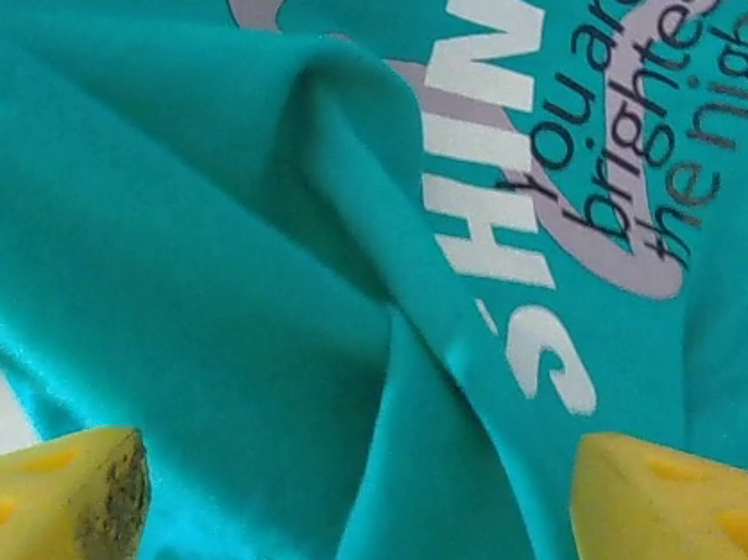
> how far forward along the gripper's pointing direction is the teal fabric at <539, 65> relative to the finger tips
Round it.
around 0.11 m
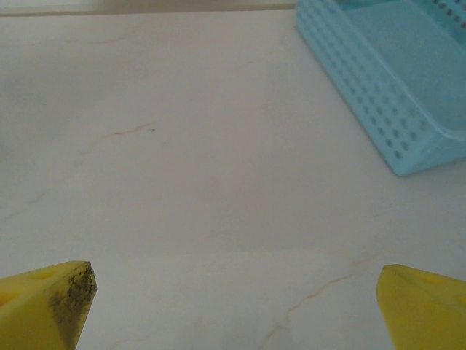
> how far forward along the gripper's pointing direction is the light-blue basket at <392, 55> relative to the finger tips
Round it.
around 0.34 m
